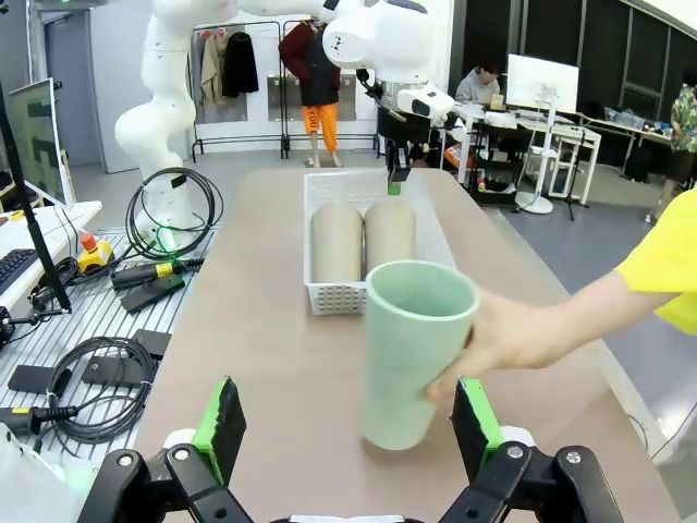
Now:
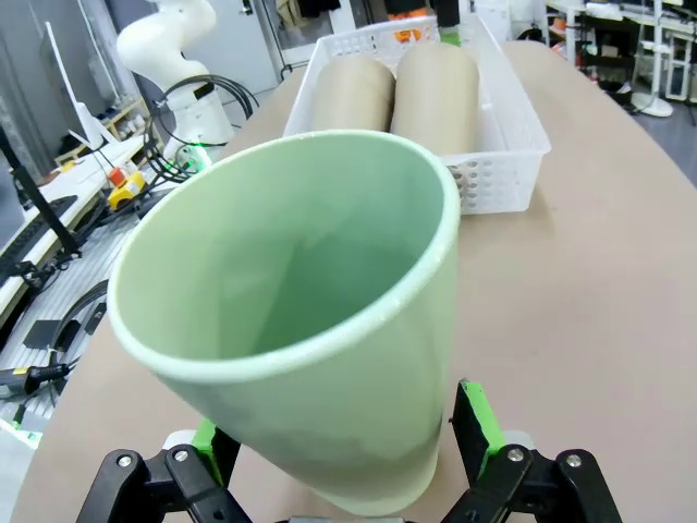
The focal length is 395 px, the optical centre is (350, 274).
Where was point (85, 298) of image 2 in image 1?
[79, 349]
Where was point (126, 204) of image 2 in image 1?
[99, 269]
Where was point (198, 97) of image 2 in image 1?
[174, 186]
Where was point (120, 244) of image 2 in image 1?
[95, 306]
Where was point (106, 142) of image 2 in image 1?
[62, 201]
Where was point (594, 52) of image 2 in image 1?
[485, 157]
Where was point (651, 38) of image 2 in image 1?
[541, 144]
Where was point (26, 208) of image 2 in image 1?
out of view
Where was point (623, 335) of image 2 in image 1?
[497, 373]
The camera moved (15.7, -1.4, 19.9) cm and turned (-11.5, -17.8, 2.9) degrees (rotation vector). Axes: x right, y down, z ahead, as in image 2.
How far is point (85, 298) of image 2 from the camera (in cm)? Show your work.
Match in image 1: (79, 349)
Lens distortion: too large to triangulate
Depth by eye ≈ 57.7 cm
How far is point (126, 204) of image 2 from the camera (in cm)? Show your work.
Match in image 1: (99, 269)
Lens distortion: too large to triangulate
Depth by eye ≈ 78.9 cm
